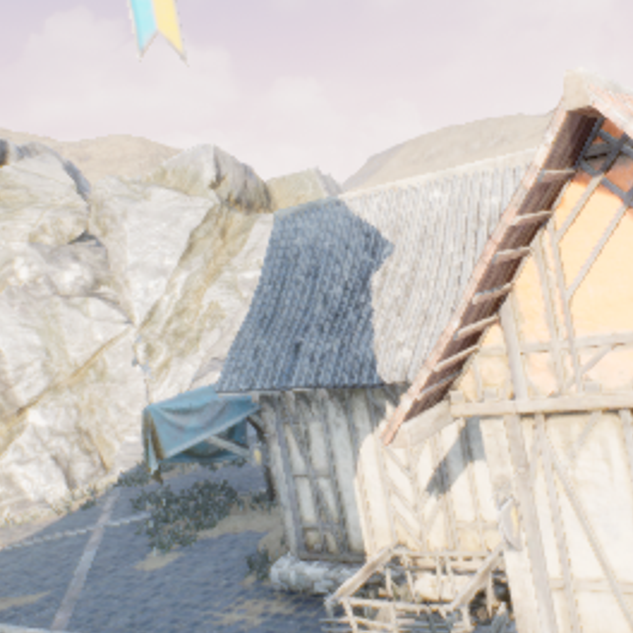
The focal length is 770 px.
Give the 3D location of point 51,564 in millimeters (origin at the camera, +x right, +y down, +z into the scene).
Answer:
(-5558, 5218, 17425)

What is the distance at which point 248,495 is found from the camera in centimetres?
1962

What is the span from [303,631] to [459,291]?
18.0 feet

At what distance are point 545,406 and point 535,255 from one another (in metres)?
1.53

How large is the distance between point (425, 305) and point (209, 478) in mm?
10916

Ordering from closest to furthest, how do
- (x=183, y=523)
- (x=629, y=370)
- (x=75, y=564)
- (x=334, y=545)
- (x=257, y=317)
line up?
(x=629, y=370) < (x=334, y=545) < (x=257, y=317) < (x=75, y=564) < (x=183, y=523)

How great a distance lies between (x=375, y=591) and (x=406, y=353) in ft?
12.5

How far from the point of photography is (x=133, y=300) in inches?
1368

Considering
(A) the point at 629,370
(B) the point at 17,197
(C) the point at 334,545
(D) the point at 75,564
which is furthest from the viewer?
(B) the point at 17,197

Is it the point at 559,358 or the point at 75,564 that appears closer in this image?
the point at 559,358

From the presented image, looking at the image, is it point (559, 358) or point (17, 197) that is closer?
point (559, 358)

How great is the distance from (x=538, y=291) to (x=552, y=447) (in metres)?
1.67

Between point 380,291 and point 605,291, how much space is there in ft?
18.6

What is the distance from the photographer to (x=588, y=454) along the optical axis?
25.3 feet

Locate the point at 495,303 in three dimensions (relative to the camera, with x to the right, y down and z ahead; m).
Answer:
(1.83, -0.16, 7.63)

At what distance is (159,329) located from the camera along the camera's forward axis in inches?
1362

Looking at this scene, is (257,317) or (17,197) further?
(17,197)

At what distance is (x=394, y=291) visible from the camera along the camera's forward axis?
1230 cm

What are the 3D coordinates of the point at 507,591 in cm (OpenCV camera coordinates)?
(272, 381, 1084)

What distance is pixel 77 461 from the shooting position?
3298 centimetres

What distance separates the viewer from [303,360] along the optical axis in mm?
12498

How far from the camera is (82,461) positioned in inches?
1298

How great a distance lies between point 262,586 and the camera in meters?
13.7
